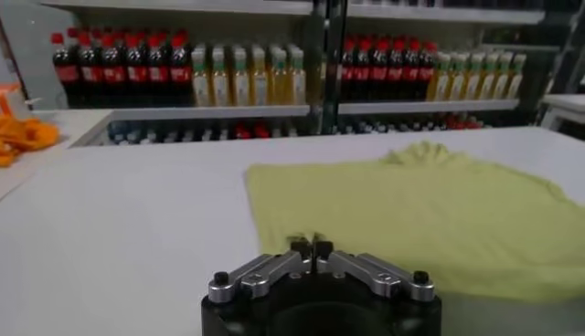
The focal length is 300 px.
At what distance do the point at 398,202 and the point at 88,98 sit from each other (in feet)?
3.555

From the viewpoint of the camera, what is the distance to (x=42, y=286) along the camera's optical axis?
0.310 meters

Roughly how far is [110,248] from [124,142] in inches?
35.74

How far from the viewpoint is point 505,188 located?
517mm

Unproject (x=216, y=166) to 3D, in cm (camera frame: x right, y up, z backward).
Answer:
(-14.0, 1.1, -55.2)

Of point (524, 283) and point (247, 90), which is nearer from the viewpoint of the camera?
point (524, 283)

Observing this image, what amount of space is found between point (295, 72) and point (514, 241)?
91.7 centimetres

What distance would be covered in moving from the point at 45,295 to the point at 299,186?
0.342m

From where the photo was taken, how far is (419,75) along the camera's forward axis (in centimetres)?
122.6

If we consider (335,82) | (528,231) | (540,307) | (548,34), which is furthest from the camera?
(548,34)

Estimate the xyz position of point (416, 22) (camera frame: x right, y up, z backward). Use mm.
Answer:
(593, 721, -1434)

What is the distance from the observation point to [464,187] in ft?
1.697

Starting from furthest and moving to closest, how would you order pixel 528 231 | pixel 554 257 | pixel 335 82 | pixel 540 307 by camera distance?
pixel 335 82
pixel 528 231
pixel 554 257
pixel 540 307

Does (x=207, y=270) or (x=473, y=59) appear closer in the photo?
(x=207, y=270)

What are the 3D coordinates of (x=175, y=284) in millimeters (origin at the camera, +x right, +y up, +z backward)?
(-124, -118, -318)

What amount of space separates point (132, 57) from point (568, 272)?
1182 mm

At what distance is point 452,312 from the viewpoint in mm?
296

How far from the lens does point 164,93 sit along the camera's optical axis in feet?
3.528

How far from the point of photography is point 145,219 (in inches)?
16.22

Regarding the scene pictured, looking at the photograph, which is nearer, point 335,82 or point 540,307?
point 540,307

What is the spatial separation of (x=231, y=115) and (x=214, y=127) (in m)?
0.242

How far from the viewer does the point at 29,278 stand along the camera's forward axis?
31.7 cm

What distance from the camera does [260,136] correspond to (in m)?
1.210
